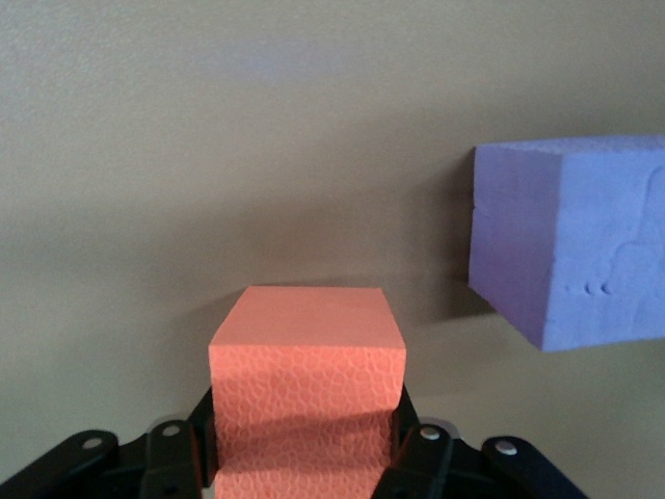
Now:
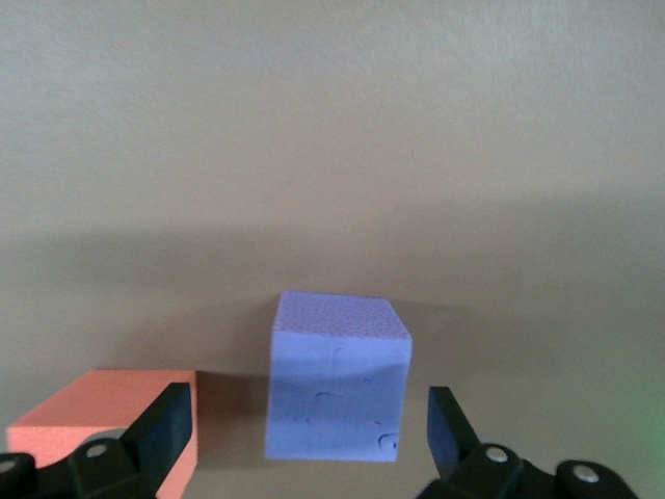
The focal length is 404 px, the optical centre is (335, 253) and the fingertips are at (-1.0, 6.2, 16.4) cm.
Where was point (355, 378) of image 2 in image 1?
out of view
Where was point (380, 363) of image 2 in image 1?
out of view
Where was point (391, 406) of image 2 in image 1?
out of view
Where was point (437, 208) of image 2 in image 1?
out of view
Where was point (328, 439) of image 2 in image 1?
[630, 311]
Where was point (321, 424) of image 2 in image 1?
[623, 291]
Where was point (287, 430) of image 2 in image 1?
[574, 308]
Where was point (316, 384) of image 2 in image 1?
[620, 230]
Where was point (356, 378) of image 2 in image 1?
out of view
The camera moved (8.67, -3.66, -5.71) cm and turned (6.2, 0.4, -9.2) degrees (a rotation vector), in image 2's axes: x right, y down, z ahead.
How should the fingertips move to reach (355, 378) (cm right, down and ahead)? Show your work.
Same point in image 1: out of view, so can't triangulate
Estimated depth ≈ 17.0 cm
Right of the camera = (x - centre x) * depth / focal length = (355 - 335) * 17.0 / 404 = 0.8 cm
Down from the camera = (y - centre y) * depth / focal length = (378 - 253) * 17.0 / 404 = 5.3 cm
Offset = (right, down, depth) - fingertips = (0.8, 5.3, 17.0) - (-1.0, 6.2, 16.4) = (1.8, -0.9, 0.6) cm
Between the fingers? maybe
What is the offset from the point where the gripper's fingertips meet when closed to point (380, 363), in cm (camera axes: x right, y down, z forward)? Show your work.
Same point in image 1: out of view, so can't triangulate
Estimated depth ≈ 16.9 cm
Right of the camera = (x - centre x) * depth / focal length = (380 - 335) * 16.9 / 404 = 1.9 cm
Down from the camera = (y - centre y) * depth / focal length = (363 - 253) * 16.9 / 404 = 4.6 cm
Offset = (right, down, depth) - fingertips = (1.9, 4.6, 16.9) - (-1.0, 6.2, 16.4) = (2.9, -1.6, 0.5) cm
Between the fingers? maybe
